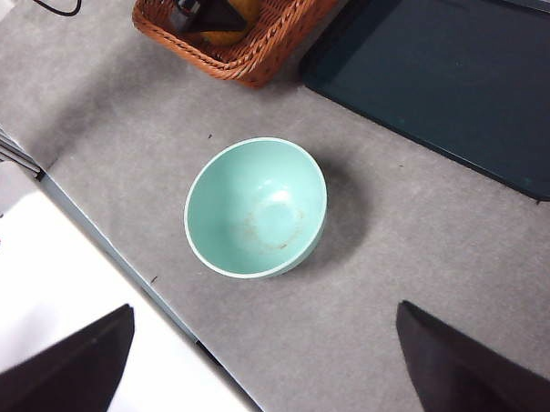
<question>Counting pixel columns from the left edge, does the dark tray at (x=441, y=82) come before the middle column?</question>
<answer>no</answer>
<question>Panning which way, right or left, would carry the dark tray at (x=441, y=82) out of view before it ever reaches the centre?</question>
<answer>left</answer>
